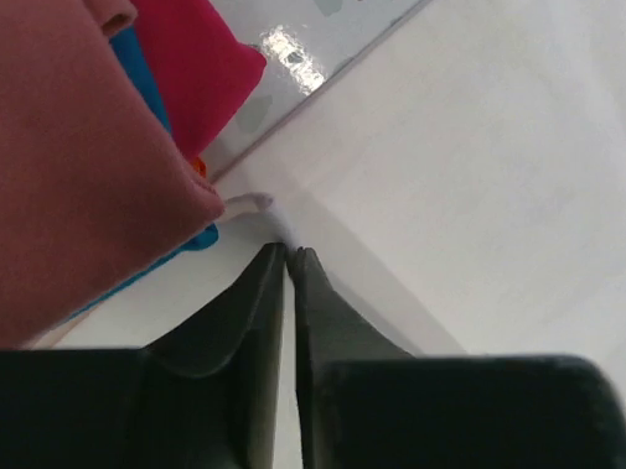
1. depth from camera for the orange-red t-shirt near (177, 36)
136 mm
2. Is the salmon-pink t-shirt near (22, 123) less than 68 mm from where the fingers end? Yes or no?
no
3. How far does the blue t-shirt near (153, 86) sit from the gripper fingertips?
63 mm
4. which way to nudge the arm for the orange-red t-shirt near (177, 36), left or right
left
